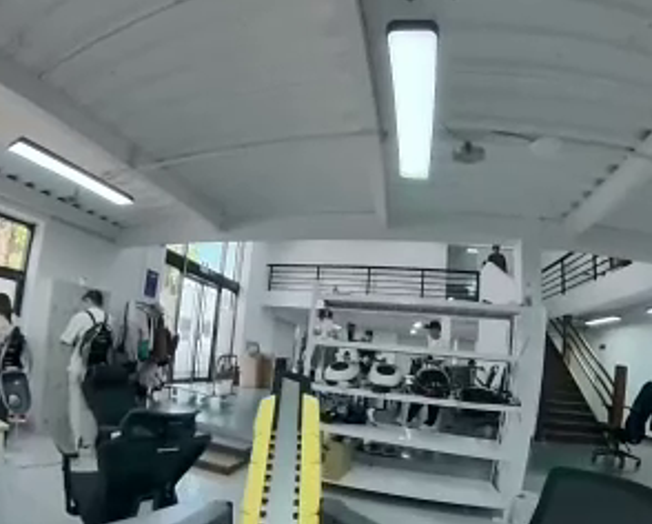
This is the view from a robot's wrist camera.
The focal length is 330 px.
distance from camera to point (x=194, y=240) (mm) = 4123
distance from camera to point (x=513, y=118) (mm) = 2091
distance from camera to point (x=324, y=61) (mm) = 1799
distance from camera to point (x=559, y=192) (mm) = 2818
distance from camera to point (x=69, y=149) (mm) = 2528
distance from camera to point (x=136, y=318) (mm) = 4473
